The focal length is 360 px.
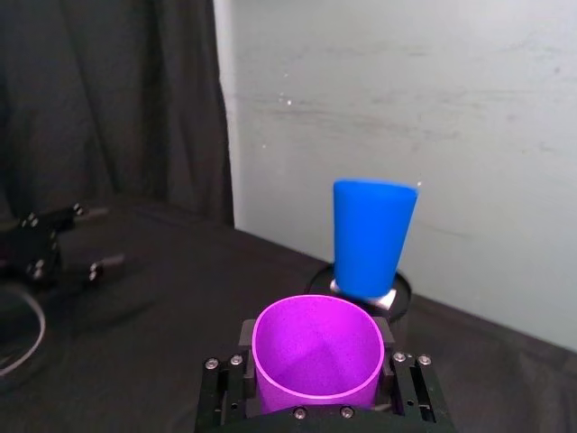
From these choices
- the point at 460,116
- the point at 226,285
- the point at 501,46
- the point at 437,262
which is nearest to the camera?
the point at 226,285

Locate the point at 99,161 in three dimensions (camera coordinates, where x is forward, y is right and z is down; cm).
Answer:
(78.0, -41.6, -12.2)

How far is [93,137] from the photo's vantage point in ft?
2.476

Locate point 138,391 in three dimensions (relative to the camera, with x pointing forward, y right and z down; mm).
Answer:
(316, -134, 157)

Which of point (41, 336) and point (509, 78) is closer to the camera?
point (41, 336)

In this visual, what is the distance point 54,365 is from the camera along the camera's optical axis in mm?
346

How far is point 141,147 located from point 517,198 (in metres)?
0.785

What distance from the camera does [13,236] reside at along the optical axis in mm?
328

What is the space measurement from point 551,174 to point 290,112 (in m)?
0.527

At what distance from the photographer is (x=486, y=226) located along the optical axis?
647mm

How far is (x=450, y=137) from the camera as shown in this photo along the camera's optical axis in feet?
2.079

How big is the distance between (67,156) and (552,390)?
0.854m

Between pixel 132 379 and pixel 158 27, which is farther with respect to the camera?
pixel 158 27

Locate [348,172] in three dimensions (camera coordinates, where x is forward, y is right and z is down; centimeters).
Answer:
(79.3, 13.5, -9.9)

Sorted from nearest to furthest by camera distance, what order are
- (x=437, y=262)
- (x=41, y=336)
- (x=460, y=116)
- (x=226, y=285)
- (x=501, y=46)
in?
1. (x=41, y=336)
2. (x=226, y=285)
3. (x=501, y=46)
4. (x=460, y=116)
5. (x=437, y=262)

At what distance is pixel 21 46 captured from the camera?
629 mm

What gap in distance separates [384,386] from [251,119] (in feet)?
2.792

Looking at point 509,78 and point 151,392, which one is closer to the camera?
point 151,392

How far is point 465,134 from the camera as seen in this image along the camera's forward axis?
24.30 inches

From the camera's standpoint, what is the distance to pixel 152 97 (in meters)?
0.818

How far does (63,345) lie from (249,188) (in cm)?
68.9

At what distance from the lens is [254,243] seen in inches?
22.91

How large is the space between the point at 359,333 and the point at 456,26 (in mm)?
602
